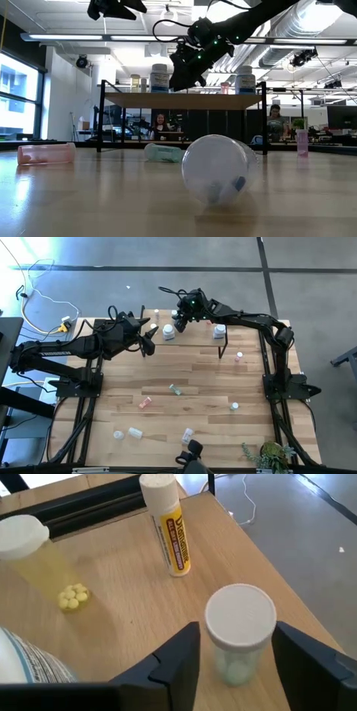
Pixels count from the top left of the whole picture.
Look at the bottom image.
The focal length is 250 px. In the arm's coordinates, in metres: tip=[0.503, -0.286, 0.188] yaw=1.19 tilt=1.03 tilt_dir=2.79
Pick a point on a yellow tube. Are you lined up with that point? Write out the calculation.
Yellow tube: at (167, 522)
Where the gripper would land if lowered vertically: (239, 630)
Error right in the image ≈ -0.038 m
Error up in the image ≈ 0.063 m
Image right, in the arm's axes = (cos(yaw), sin(yaw)) = (cos(1.19), sin(1.19)) = (0.372, 0.928)
Image up, in the arm's axes = (-sin(yaw), cos(yaw)) = (-0.928, 0.372)
Move = error right × image right + error up × image up = -0.038 × (0.372, 0.928) + 0.063 × (-0.928, 0.372) = (-0.073, -0.012) m
Goal = tip + move = (0.503, -0.286) + (-0.073, -0.012) = (0.430, -0.298) m
Length of the move = √((-0.073)² + (-0.012)²) = 0.074 m
Lined up (within 0.02 m)? 0.074 ≥ 0.02, so no
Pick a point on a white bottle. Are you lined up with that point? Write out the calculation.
White bottle: at (6, 657)
Where the gripper would land if lowered vertically: (239, 630)
Error right in the image ≈ -0.081 m
Error up in the image ≈ -0.022 m
Image right, in the arm's axes = (cos(yaw), sin(yaw)) = (cos(1.19), sin(1.19)) = (0.372, 0.928)
Image up, in the arm's axes = (-sin(yaw), cos(yaw)) = (-0.928, 0.372)
Move = error right × image right + error up × image up = -0.081 × (0.372, 0.928) + (-0.022) × (-0.928, 0.372) = (-0.010, -0.083) m
Goal = tip + move = (0.503, -0.286) + (-0.010, -0.083) = (0.493, -0.369) m
Length of the move = √((-0.010)² + (-0.083)²) = 0.084 m
Lined up (within 0.02 m)? 0.084 ≥ 0.02, so no
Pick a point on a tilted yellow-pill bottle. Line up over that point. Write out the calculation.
Tilted yellow-pill bottle: at (30, 554)
Where the gripper would land if lowered vertically: (239, 630)
Error right in the image ≈ -0.103 m
Error up in the image ≈ 0.035 m
Image right, in the arm's axes = (cos(yaw), sin(yaw)) = (cos(1.19), sin(1.19)) = (0.372, 0.928)
Image up, in the arm's axes = (-sin(yaw), cos(yaw)) = (-0.928, 0.372)
Move = error right × image right + error up × image up = -0.103 × (0.372, 0.928) + 0.035 × (-0.928, 0.372) = (-0.071, -0.083) m
Goal = tip + move = (0.503, -0.286) + (-0.071, -0.083) = (0.432, -0.369) m
Length of the move = √((-0.071)² + (-0.083)²) = 0.109 m
Lined up to begin with (within 0.02 m)? 0.109 ≥ 0.02, so no
